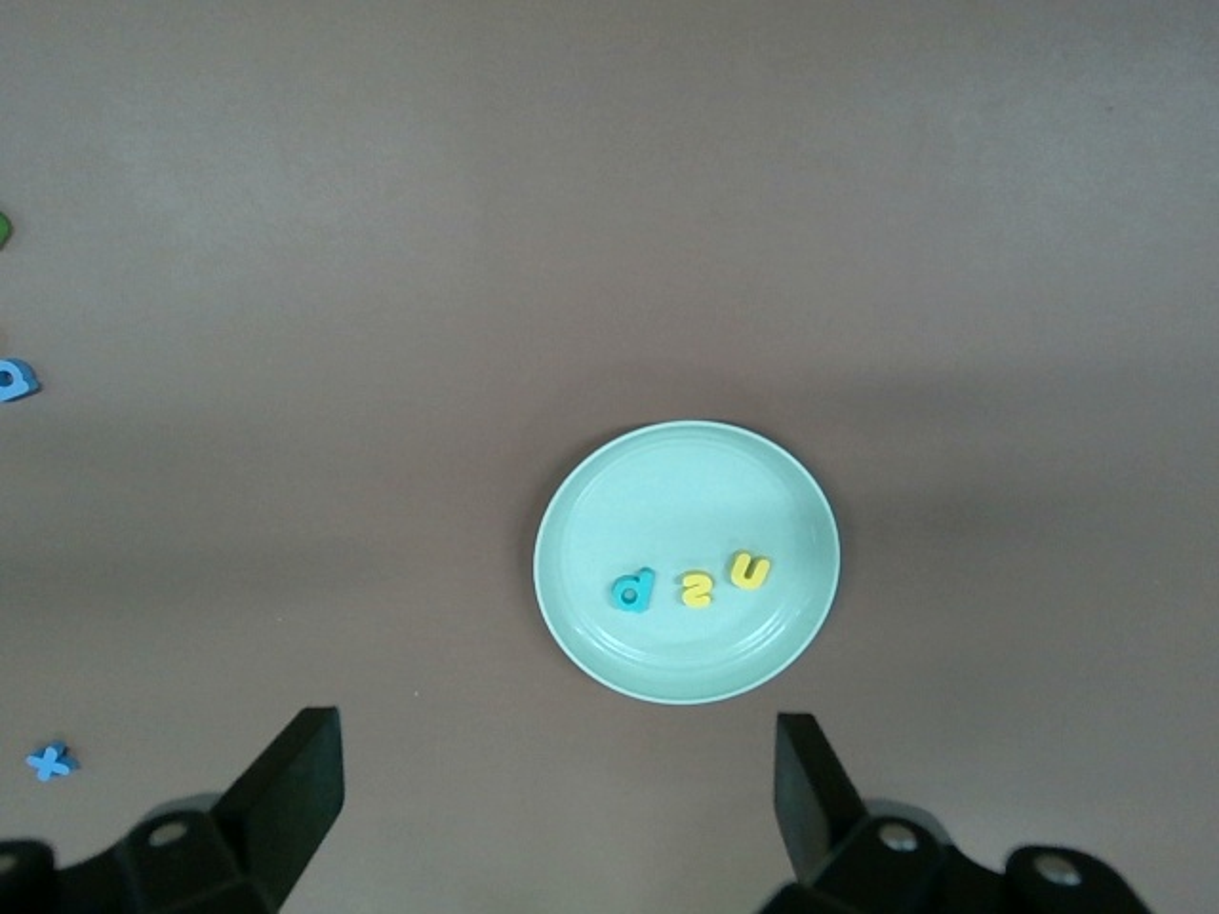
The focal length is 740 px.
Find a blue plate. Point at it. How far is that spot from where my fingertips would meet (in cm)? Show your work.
Where the fingertips would meet: at (565, 728), depth ≈ 16.4 cm
Blue plate: at (667, 505), depth ≈ 48.6 cm
Ahead = object depth - fingertip depth = 48.6 - 16.4 = 32.2 cm
Right of the fingertips ≈ 4.6 cm
Down from the fingertips ≈ -3.0 cm
Straight-line distance = √(ahead² + right² + down²) = √(32.2² + 4.6² + (-3.0)²) = 32.7 cm
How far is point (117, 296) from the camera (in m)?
0.45
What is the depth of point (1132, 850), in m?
0.57
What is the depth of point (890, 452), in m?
0.48
